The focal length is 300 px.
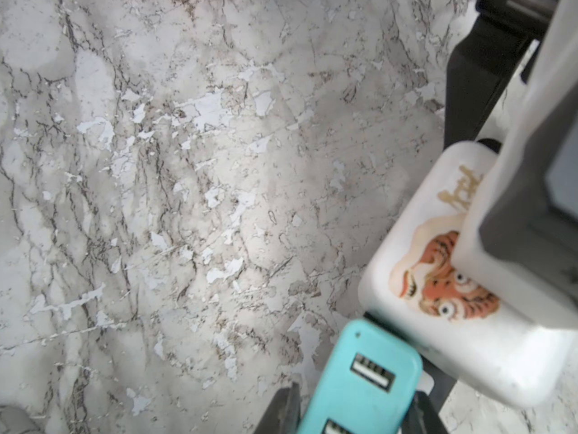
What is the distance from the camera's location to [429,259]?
0.077 meters

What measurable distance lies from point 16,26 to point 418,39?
0.923 ft

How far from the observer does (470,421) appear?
141 millimetres

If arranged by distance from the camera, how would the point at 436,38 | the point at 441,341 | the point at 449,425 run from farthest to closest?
1. the point at 436,38
2. the point at 449,425
3. the point at 441,341

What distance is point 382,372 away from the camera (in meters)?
0.078

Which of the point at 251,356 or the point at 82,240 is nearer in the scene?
the point at 251,356

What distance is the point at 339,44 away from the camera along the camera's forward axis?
8.18 inches

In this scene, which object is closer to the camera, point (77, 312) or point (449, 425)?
point (449, 425)

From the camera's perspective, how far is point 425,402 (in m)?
0.076

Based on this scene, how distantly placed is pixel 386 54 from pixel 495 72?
0.115 meters

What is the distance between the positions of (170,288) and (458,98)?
7.01 inches

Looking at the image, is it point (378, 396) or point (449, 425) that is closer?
point (378, 396)

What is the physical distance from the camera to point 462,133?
4.63 inches

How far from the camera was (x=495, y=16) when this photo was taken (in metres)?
0.098

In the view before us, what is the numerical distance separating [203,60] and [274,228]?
0.121 m

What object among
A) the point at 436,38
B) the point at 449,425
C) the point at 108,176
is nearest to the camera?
the point at 449,425

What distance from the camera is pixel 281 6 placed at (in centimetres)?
22.4

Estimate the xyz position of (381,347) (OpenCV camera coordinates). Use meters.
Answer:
(0.026, 0.034, 0.079)

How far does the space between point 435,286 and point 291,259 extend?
0.373 feet

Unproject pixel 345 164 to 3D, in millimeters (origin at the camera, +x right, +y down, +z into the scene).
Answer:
(36, -30, 188)

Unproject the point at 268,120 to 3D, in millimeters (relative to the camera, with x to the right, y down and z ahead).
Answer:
(-11, -58, 206)

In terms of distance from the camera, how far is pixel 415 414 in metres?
0.072

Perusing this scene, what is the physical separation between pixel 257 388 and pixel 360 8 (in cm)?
23.7
